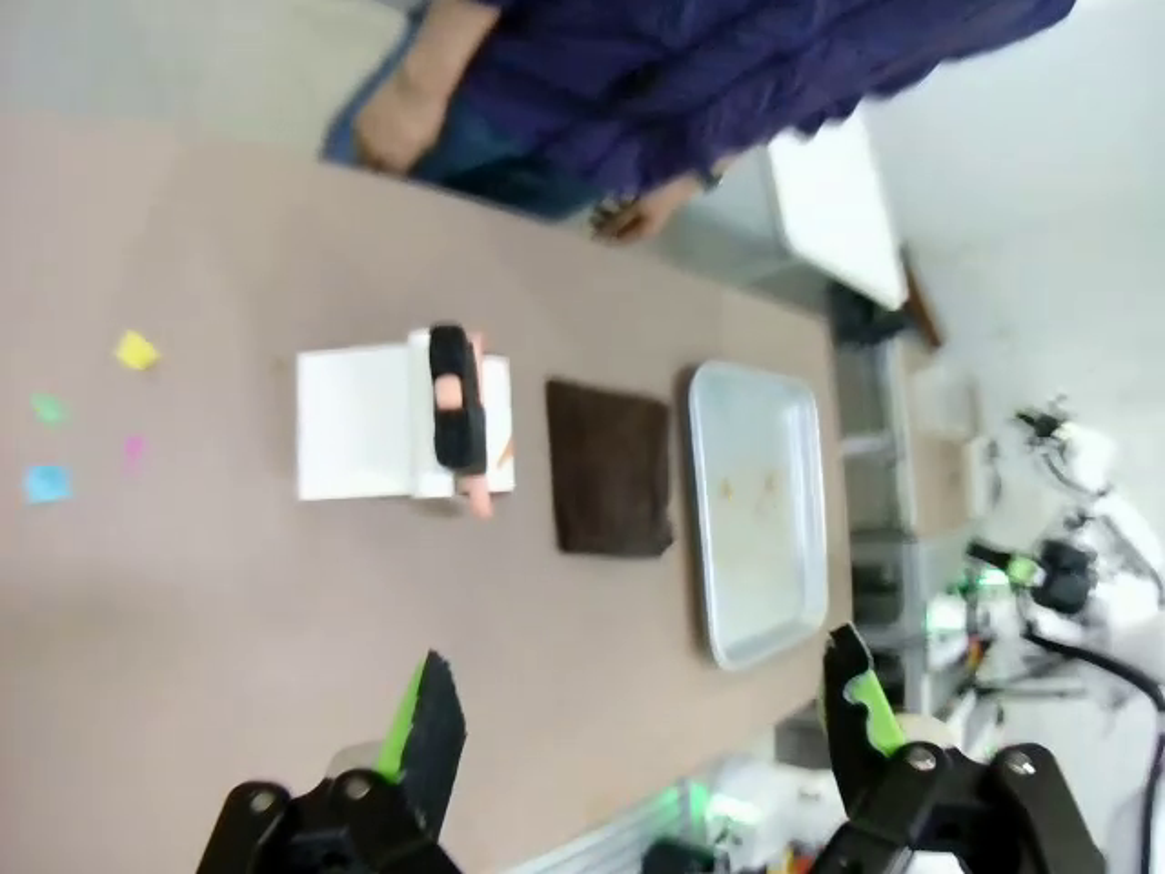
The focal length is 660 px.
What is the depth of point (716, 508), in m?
0.680
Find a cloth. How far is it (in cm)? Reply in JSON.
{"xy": [608, 437], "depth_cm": 59.2}
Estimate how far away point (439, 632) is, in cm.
46.4
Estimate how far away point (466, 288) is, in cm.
50.7
